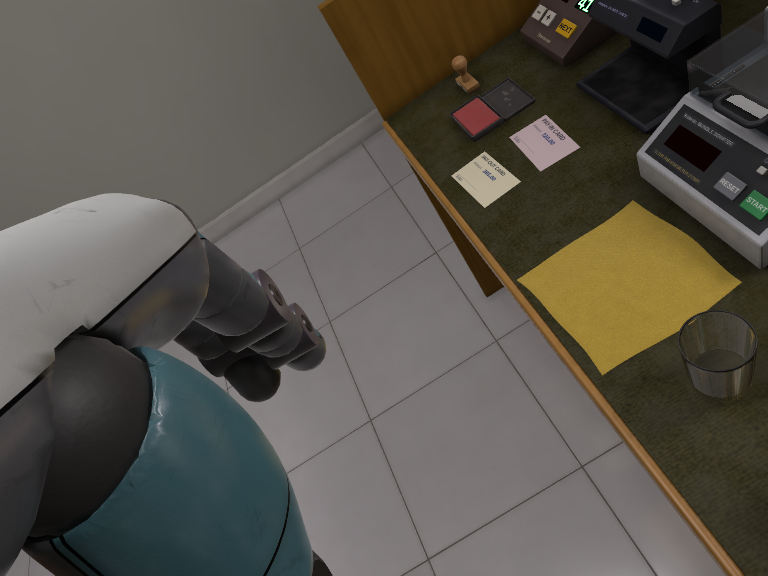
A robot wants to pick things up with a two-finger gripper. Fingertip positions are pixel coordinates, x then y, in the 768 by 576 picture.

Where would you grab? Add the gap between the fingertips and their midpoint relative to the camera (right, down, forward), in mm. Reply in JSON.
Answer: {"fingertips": [[679, 377], [762, 375]], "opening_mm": 90, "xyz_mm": [413, 109, 746]}

